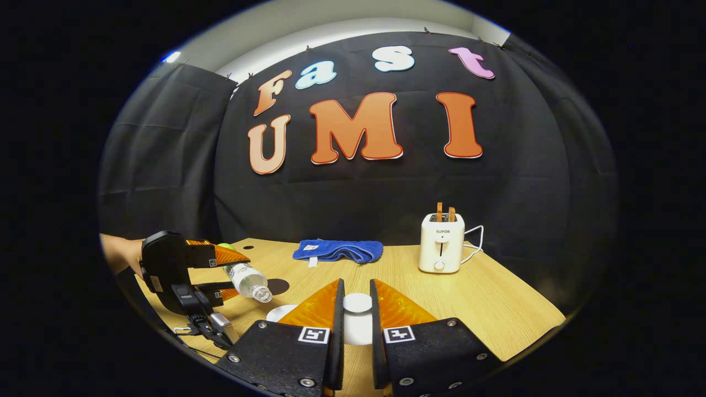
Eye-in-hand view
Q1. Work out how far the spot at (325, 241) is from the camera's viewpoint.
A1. About 701 mm

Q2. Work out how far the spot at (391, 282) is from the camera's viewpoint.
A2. About 412 mm

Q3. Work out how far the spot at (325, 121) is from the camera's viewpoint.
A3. About 634 mm

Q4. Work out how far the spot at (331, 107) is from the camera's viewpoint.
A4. About 619 mm

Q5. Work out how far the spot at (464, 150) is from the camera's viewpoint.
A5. About 485 mm

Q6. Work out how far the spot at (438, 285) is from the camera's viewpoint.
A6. About 347 mm

